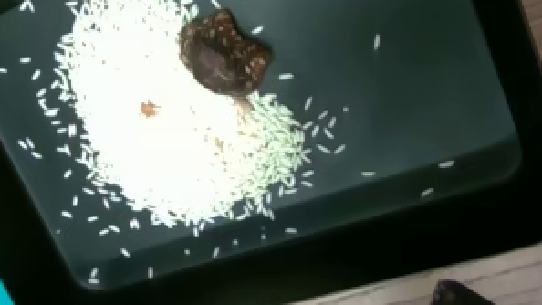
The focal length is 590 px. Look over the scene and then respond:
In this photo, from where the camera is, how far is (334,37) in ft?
0.90

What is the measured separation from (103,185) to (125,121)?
0.04 meters

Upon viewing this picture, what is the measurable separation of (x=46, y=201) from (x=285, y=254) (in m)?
0.14

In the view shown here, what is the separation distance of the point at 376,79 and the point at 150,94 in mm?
109

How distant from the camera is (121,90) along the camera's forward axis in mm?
293

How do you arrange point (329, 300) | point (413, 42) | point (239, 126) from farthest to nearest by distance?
point (329, 300)
point (239, 126)
point (413, 42)

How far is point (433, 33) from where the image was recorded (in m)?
0.27

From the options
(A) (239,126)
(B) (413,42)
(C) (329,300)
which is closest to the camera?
(B) (413,42)

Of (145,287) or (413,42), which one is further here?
(145,287)

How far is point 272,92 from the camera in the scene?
0.28 m

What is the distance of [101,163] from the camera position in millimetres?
311

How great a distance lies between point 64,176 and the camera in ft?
1.04

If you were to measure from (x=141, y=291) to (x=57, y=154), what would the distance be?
9.1 centimetres

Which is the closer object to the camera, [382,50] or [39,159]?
[382,50]

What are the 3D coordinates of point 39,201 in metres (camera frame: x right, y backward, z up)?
(-0.132, -0.326, -0.028)

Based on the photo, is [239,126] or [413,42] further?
[239,126]

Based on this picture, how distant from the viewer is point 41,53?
0.954 ft

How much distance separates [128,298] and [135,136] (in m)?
0.10

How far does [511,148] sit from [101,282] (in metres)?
0.23

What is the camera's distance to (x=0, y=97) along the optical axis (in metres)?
0.30

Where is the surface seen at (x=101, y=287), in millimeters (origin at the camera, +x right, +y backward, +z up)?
(-99, -342, -78)

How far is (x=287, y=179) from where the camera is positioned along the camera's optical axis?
30.3 cm

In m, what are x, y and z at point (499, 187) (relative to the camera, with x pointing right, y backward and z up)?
(0.104, -0.294, -0.015)
